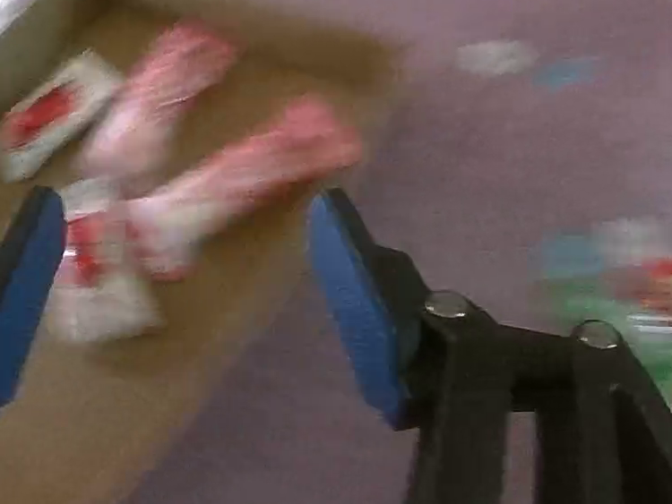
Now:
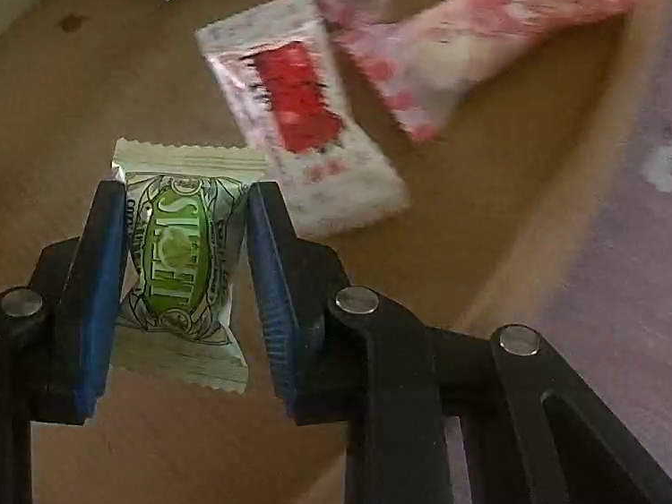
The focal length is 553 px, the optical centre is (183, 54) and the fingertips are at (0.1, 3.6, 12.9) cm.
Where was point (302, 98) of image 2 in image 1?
[94, 252]
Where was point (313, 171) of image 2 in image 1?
[96, 300]
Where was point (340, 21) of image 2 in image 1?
[126, 195]
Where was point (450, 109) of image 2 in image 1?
[192, 255]
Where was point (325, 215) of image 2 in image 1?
[102, 329]
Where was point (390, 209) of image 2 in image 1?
[149, 325]
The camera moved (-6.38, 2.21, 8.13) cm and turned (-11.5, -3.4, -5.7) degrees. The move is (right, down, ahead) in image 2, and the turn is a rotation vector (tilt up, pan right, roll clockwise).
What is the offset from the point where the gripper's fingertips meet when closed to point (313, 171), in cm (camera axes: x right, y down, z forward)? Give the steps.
In image 1: (96, 300)
Lens distortion: too large to triangulate
Depth by eye ≈ 13.8 cm
Right of the camera ≈ 3.4 cm
Down from the camera ≈ 3.0 cm
From the fingertips = (right, down, depth) − fingertips = (3.4, 3.0, 13.8) − (0.1, 3.6, 12.9) = (3.3, -0.6, 0.9) cm
If I closed now, would that point be between the fingertips? maybe
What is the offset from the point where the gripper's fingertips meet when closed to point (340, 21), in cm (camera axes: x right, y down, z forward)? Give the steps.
In image 1: (126, 195)
Lens distortion: small
Without the rotation = (126, 195) rotated by (11.5, 3.4, 5.7) degrees = (152, 76)
Disparity in x = 152 − 340 = -188 px
Pixels from centre = 152 − 183 = -31 px
Depth = (focal length × move right − pixels from centre × move ahead) / disparity = (553 × (-6.38) − (-31) × 8.13) / (-188) = (-3528.14 − (-252.03)) / (-188) = -3276.11 / (-188) = 17.4 cm
Right of the camera ≈ 5.1 cm
Down from the camera ≈ -1.1 cm
From the fingertips = (right, down, depth) − fingertips = (5.1, -1.1, 17.4) − (0.1, 3.6, 12.9) = (5.0, -4.7, 4.5) cm
If I closed now, would that point be between the fingertips? no
